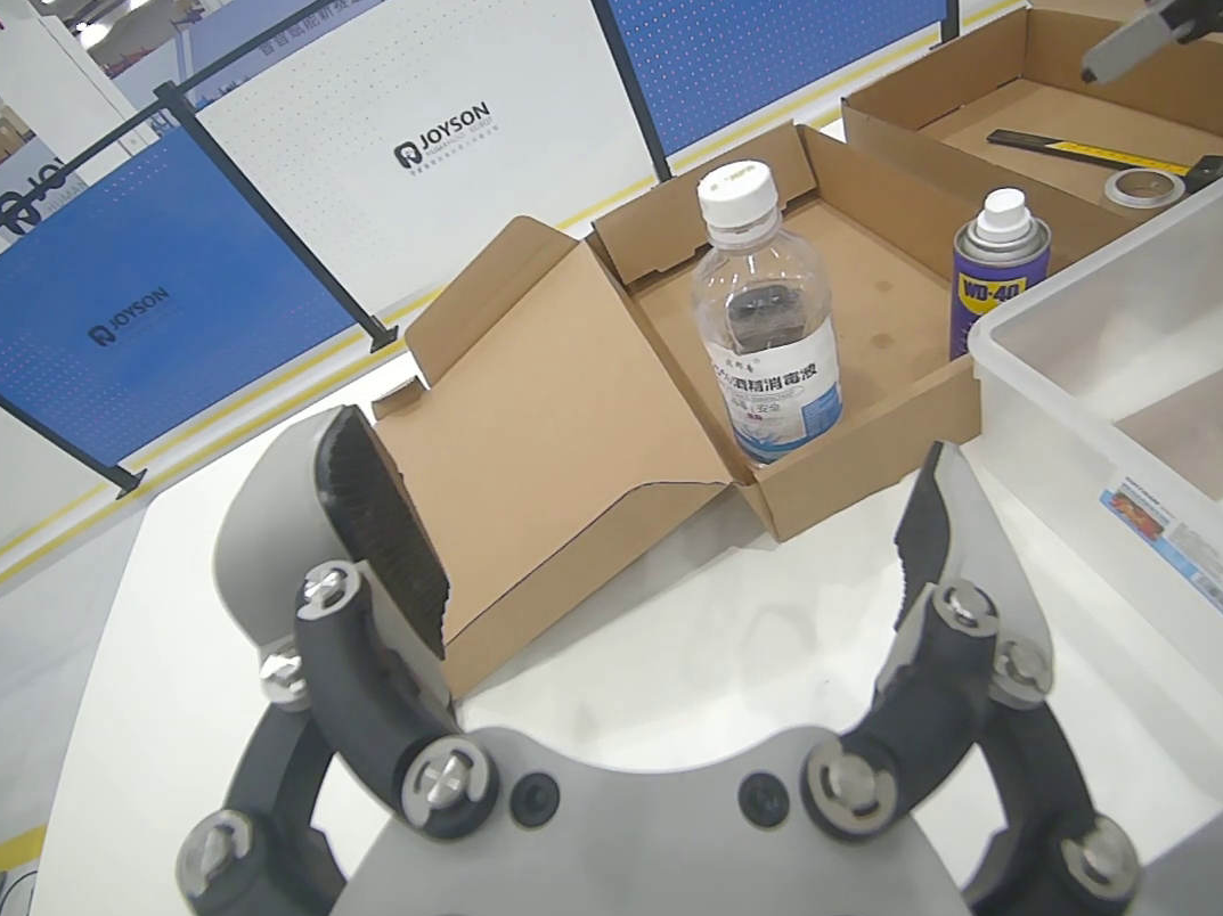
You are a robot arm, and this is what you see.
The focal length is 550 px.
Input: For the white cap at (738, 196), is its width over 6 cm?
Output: no
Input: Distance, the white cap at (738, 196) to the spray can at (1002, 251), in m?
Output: Close to 0.147 m.
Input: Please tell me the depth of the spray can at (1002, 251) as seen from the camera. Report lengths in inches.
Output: Depth: 10.3 in.
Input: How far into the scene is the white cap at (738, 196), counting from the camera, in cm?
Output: Roughly 21.0 cm.
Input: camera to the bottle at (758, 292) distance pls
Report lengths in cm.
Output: About 23.3 cm.
